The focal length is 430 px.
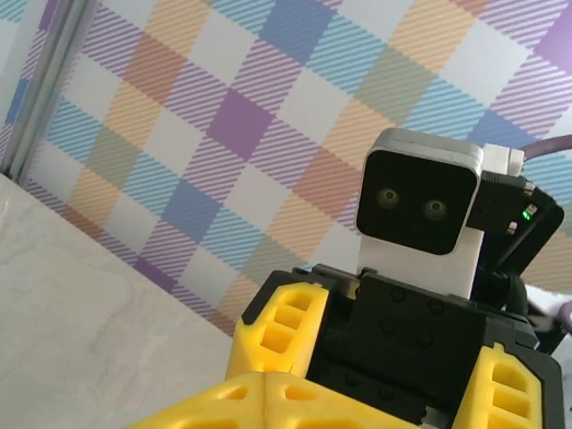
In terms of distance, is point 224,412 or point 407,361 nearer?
point 224,412

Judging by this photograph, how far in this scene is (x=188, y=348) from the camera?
2.063 feet

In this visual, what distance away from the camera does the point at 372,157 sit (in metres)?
0.17

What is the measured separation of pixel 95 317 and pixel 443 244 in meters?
0.53

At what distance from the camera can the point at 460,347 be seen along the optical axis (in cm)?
17.6

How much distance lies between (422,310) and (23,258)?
598 mm

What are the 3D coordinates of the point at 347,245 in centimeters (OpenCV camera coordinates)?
(10.2, 5.3, 72.4)

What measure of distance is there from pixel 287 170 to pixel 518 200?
56.5cm

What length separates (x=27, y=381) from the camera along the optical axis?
1.426 ft

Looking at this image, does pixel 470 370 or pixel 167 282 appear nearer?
pixel 470 370

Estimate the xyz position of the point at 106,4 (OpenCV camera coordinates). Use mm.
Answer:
(-303, -353, 719)

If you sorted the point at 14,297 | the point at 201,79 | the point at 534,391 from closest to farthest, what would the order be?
the point at 534,391
the point at 14,297
the point at 201,79

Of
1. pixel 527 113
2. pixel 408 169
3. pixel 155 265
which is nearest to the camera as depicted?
pixel 408 169

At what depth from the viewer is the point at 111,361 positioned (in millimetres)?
522

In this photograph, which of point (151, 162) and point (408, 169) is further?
point (151, 162)

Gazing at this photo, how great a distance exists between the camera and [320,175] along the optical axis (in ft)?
2.33

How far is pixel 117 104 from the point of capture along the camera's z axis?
0.75 metres

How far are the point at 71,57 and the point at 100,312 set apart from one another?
45.4 centimetres

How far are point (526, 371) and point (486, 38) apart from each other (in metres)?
0.61

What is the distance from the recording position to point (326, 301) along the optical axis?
183 mm

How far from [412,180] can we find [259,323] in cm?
7.9

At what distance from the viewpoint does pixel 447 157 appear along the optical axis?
16.0 cm

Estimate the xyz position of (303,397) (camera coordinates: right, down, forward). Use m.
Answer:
(0.003, 0.034, 0.078)
